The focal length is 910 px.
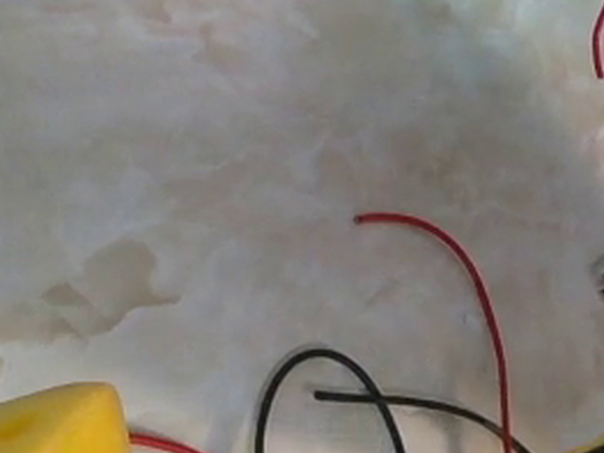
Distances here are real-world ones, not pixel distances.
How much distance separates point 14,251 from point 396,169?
0.539 feet

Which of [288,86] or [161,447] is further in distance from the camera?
[288,86]

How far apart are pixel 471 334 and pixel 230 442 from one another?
12.1cm

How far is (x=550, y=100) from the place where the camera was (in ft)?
1.524

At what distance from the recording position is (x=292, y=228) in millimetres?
364

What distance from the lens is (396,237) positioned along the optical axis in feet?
1.273

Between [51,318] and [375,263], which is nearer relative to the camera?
[51,318]

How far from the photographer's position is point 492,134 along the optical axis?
434mm

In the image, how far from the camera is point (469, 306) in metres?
0.398

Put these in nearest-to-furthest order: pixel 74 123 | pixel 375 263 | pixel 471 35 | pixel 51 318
pixel 51 318, pixel 74 123, pixel 375 263, pixel 471 35

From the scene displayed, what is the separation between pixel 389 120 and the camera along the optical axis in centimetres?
40.3

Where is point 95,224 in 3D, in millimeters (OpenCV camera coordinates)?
(-70, -2, 324)

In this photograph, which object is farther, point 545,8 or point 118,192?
point 545,8

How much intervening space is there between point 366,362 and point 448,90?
0.140 meters

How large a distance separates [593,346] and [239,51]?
0.217 meters

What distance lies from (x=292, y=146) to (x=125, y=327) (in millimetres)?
102

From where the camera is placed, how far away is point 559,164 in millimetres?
453

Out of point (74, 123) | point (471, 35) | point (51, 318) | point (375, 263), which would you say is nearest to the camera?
point (51, 318)

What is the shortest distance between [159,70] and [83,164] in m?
0.050

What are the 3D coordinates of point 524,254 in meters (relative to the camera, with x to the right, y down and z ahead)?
(0.105, 0.013, 0.423)

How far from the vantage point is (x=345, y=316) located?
0.365 metres

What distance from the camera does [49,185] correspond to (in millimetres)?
320

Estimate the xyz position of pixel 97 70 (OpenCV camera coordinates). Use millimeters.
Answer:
(-75, -58, 339)
